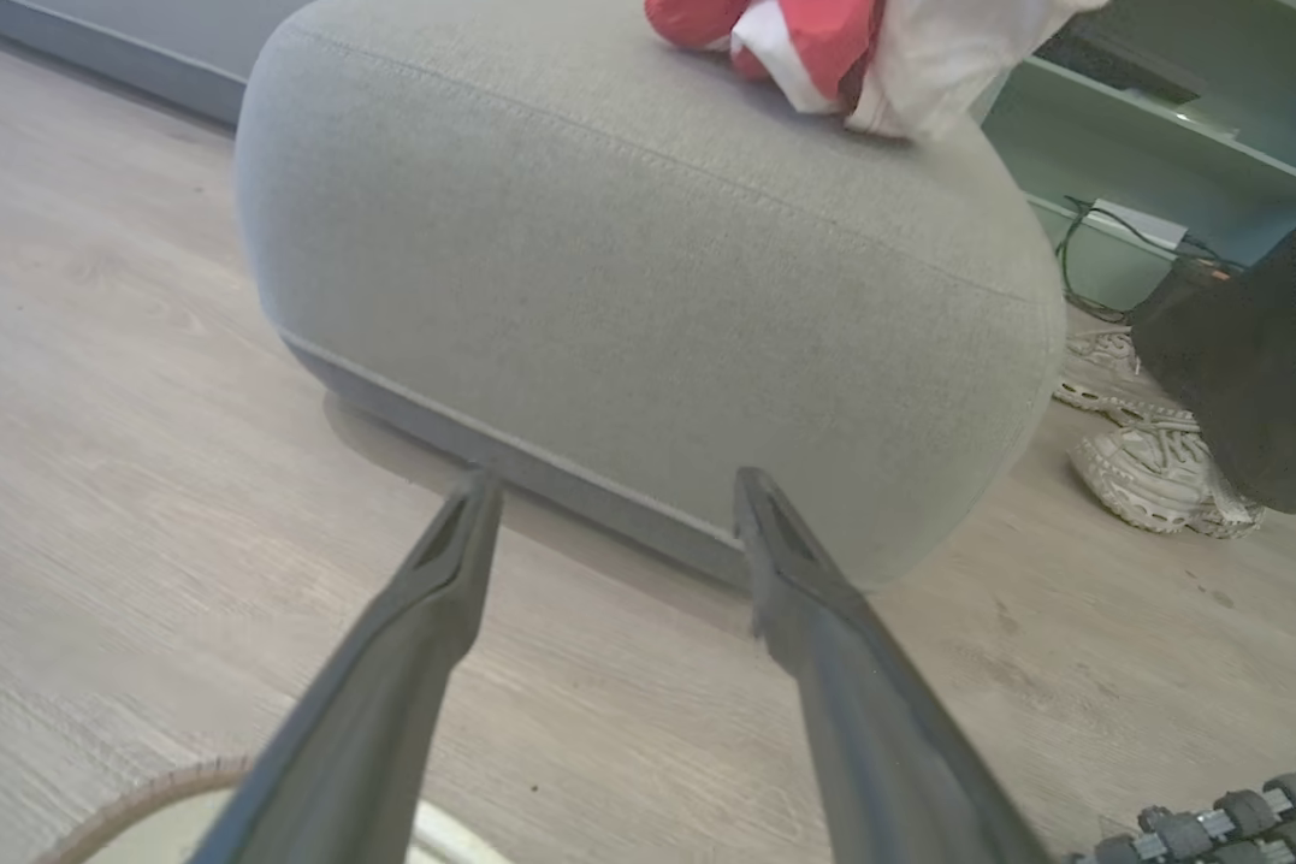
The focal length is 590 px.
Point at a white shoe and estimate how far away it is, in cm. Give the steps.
Location: (1148, 471)
Edge pixels: (1125, 520), (1210, 451)
Size in pixels = sqrt((1210 - 1125)^2 + (520 - 451)^2) = 109 px
Actual size: about 14.8 cm
Distance from the camera = focal length * actual size / size in pixels = 590 * 14.8 / 109 = 80.1 cm
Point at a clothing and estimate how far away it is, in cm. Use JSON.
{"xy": [1271, 344], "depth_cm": 74.5}
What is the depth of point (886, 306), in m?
0.325
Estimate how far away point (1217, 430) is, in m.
0.772
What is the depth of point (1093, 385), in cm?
98.3
